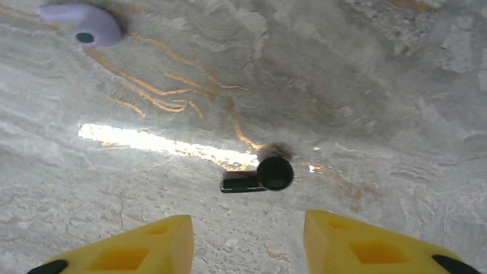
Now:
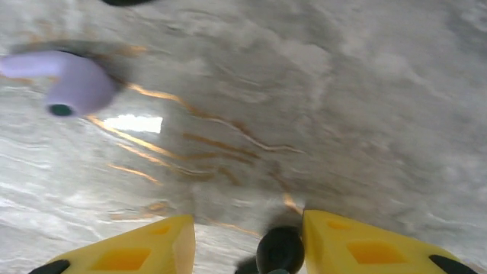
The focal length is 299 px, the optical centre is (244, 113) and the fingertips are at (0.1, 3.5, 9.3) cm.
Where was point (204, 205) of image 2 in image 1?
[177, 134]
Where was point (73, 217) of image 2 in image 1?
[70, 144]
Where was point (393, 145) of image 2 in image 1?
[309, 87]
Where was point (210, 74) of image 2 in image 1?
[188, 29]
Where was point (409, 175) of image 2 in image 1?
[321, 111]
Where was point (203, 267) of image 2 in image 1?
[170, 192]
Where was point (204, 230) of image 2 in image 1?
[175, 156]
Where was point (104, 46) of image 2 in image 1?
[116, 4]
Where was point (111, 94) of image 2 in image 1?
[118, 38]
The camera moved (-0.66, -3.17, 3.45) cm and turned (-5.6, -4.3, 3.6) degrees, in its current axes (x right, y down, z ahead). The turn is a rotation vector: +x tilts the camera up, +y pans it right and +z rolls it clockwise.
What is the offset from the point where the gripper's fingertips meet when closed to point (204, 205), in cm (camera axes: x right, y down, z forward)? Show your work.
Same point in image 1: (177, 134)
Lens distortion: small
With the camera's turn undone = (177, 134) rotated by (5.6, 4.3, -3.6) degrees = (201, 108)
Shift in y = 108 - 205 = -97 px
Pixels from centre = 108 - 113 = -5 px
Depth = (focal length * move down - pixels from centre * move ahead) / shift = (299 * (-3.17) - (-5) * 3.45) / (-97) = (-947.83 - (-17.25)) / (-97) = -930.58 / (-97) = 9.6 cm
Right of the camera = (x - centre x) * depth / focal length = (204 - 244) * 9.6 / 299 = -1.3 cm
Down from the camera = (y - centre y) * depth / focal length = (205 - 113) * 9.6 / 299 = 3.0 cm
Offset = (right, down, depth) - fingertips = (-1.3, 3.0, 9.6) - (0.1, 3.5, 9.3) = (-1.4, -0.5, 0.3) cm
Between the fingers? yes
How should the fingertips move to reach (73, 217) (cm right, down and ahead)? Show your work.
Same point in image 1: (70, 144)
Lens distortion: small
With the camera's turn undone = (70, 144) rotated by (5.6, 4.3, -3.6) degrees = (101, 124)
Shift in y = 124 - 217 = -93 px
Pixels from centre = 124 - 113 = 11 px
Depth = (focal length * move down - pixels from centre * move ahead) / shift = (299 * (-3.17) - 11 * 3.45) / (-93) = (-947.83 - 37.95) / (-93) = -985.78 / (-93) = 10.6 cm
Right of the camera ~ -6.2 cm
Down from the camera ~ 3.8 cm
Offset = (right, down, depth) - fingertips = (-6.2, 3.8, 10.6) - (0.1, 3.5, 9.3) = (-6.3, 0.3, 1.3) cm
Between the fingers? no
